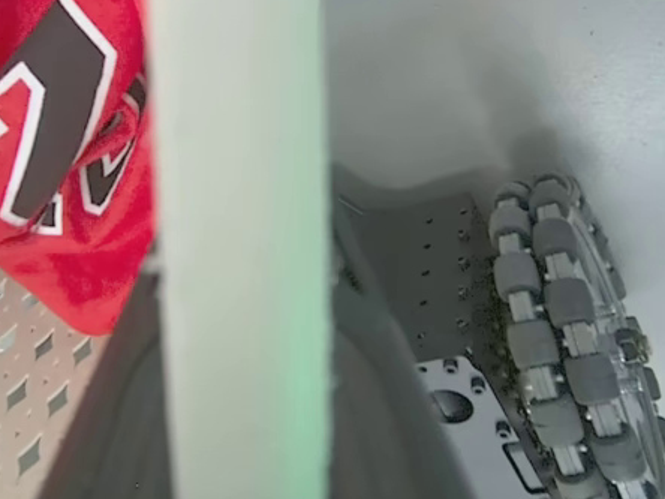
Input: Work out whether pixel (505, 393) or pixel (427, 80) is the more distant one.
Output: Pixel (427, 80)
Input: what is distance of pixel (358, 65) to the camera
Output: 0.445 metres
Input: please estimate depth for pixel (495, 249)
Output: 0.404 metres
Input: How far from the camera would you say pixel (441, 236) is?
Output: 0.425 metres
